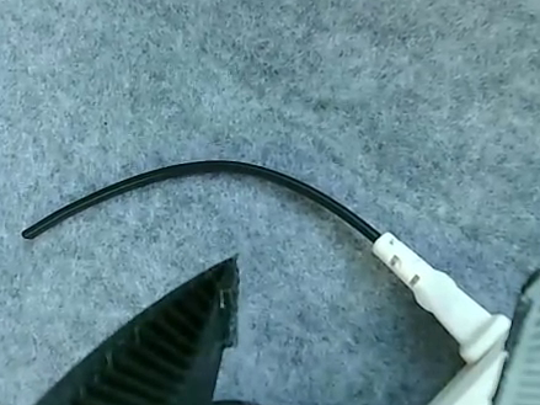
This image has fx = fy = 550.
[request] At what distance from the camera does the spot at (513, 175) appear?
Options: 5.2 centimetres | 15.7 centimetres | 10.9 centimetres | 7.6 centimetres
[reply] 15.7 centimetres
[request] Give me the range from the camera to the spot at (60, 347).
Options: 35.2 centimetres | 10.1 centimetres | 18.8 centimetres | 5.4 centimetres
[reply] 18.8 centimetres
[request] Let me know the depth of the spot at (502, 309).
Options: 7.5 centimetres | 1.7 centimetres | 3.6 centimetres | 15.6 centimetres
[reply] 15.6 centimetres
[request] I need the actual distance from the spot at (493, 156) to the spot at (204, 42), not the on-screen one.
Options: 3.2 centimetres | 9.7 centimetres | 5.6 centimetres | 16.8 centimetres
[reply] 9.7 centimetres
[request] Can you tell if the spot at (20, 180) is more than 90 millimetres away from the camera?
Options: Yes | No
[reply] Yes
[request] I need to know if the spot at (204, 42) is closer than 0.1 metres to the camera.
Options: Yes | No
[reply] No
